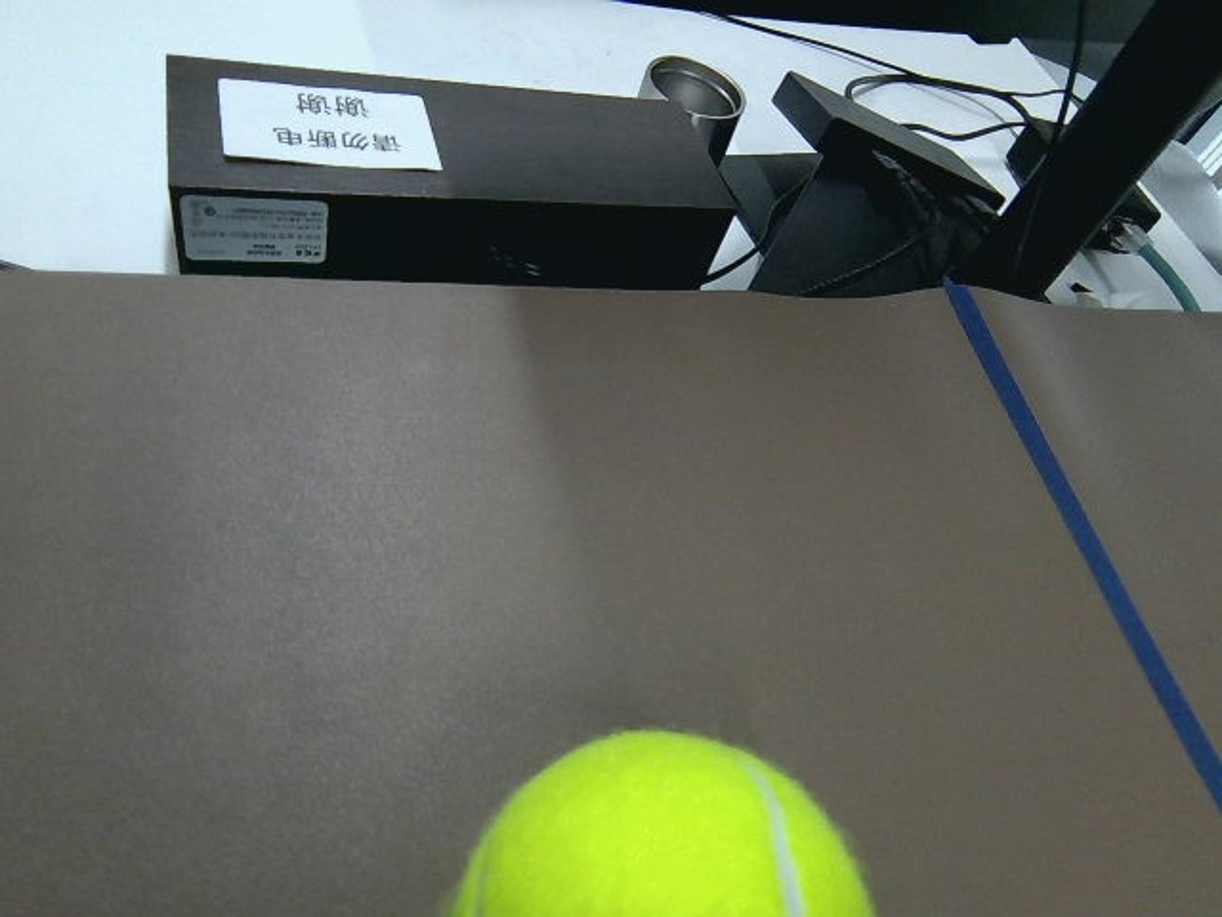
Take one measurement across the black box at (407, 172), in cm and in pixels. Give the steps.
Actual span ≈ 22.0 cm
Opposite edges: (168, 163), (722, 184)
Apparent span = √((722 − 168)² + (184 − 163)²) = 554 px
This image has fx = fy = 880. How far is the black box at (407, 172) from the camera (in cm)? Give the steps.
Depth = focal length × actual span / apparent span = 880 × 22.0 / 554 = 34.9 cm
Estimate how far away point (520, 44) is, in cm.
56.3
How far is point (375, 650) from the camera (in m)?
0.198
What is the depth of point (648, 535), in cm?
23.8
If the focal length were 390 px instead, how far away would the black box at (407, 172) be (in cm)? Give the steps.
Depth = focal length × actual span / apparent span = 390 × 22.0 / 554 = 15.5 cm
